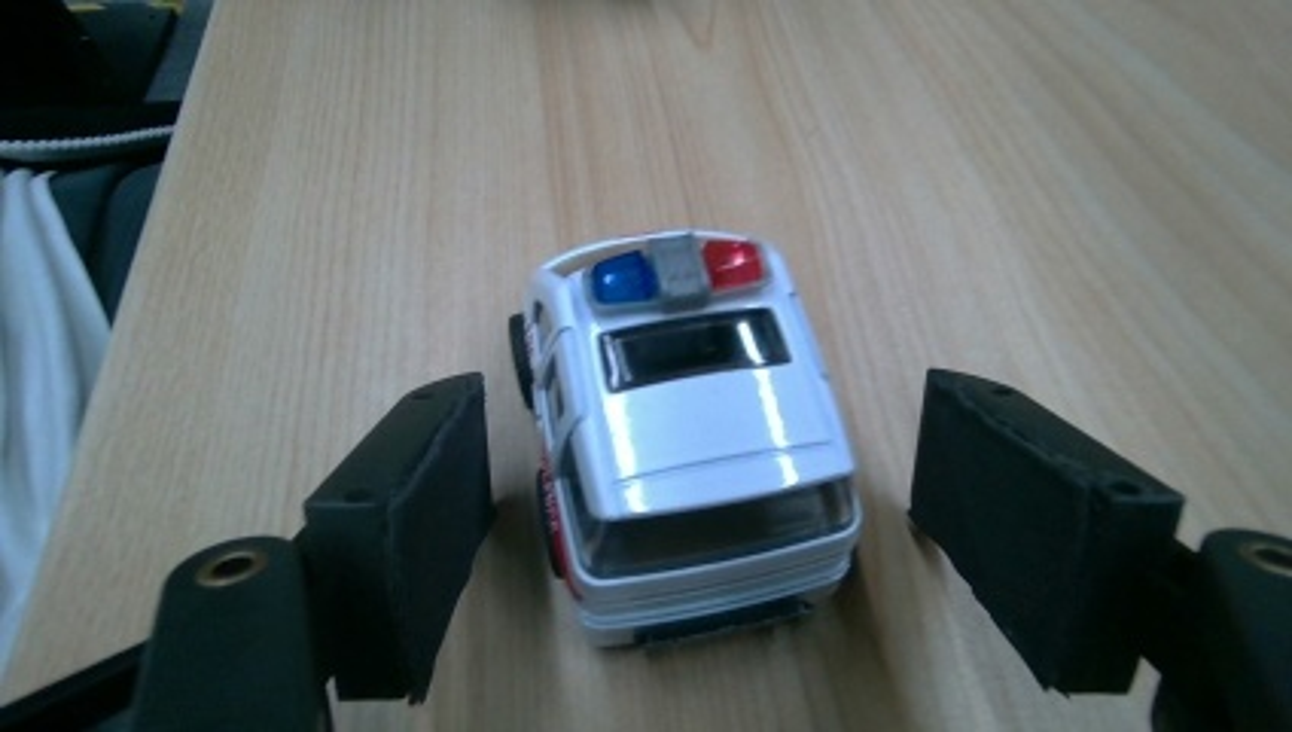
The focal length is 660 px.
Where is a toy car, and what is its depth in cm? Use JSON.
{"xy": [687, 443], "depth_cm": 6.9}
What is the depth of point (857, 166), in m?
0.15
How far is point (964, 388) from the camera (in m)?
0.08
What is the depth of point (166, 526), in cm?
10.2
